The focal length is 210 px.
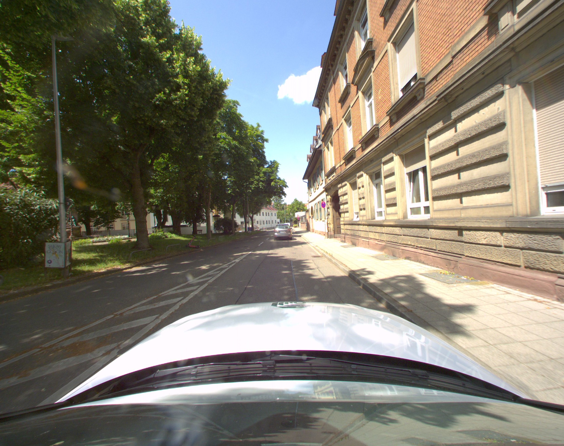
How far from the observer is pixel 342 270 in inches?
262

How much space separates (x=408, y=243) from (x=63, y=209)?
13917 mm

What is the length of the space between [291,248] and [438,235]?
28.8 feet

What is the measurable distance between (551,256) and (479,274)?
1248mm

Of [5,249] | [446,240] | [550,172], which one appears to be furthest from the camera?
[5,249]

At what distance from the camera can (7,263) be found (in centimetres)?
789

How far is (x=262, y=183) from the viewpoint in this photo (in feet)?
97.1

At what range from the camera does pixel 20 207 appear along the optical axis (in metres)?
8.06

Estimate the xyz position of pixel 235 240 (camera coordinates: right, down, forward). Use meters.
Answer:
(-5.89, 2.18, 24.70)

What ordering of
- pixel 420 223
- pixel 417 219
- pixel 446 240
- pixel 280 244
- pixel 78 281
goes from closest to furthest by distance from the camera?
pixel 446 240, pixel 420 223, pixel 417 219, pixel 78 281, pixel 280 244

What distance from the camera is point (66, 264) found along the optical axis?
7.42 metres

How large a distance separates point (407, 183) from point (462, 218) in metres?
2.84

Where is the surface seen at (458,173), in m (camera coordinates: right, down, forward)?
(3.90, -1.08, 4.78)

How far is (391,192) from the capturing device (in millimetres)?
7736

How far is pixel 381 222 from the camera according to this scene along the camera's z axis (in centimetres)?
842

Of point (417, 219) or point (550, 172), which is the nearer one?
point (550, 172)

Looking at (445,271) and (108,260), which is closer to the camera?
(445,271)

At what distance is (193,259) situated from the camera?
36.0 feet

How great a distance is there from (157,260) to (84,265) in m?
2.87

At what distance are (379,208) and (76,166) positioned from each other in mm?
15211

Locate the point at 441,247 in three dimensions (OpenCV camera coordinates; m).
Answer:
(3.99, 0.64, 5.42)

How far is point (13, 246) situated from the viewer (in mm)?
8219
